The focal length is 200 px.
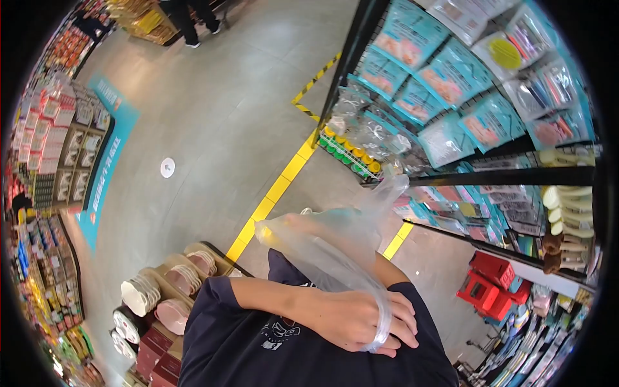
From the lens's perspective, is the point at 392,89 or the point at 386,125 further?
the point at 386,125

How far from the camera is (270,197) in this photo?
1530mm

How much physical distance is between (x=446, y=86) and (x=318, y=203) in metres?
1.313

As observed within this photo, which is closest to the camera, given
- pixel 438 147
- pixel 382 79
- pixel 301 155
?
pixel 382 79

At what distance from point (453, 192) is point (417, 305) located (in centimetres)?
54.8

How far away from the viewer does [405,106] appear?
512mm

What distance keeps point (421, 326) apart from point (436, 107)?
21.74 inches

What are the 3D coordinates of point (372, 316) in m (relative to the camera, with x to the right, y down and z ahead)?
(0.066, 0.115, 0.166)

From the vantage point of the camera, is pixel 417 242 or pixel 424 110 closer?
pixel 424 110

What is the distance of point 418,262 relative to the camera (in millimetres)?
1663

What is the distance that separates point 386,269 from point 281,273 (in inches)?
9.82

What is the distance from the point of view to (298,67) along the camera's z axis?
4.908ft

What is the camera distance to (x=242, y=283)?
0.992ft

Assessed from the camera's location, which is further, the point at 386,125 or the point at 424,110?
the point at 386,125

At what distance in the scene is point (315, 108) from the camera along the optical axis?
151.7 centimetres

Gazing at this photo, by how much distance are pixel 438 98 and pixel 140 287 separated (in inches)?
51.47

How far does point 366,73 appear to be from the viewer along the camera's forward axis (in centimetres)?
49.8

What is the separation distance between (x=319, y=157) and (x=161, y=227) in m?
1.661

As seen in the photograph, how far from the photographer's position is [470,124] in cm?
35.0

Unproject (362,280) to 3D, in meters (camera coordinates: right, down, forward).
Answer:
(0.067, 0.096, 0.219)

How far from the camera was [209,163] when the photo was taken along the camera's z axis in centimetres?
151.9

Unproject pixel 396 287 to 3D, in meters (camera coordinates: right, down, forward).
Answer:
(0.182, 0.175, 0.345)

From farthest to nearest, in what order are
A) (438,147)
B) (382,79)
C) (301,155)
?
(301,155), (438,147), (382,79)
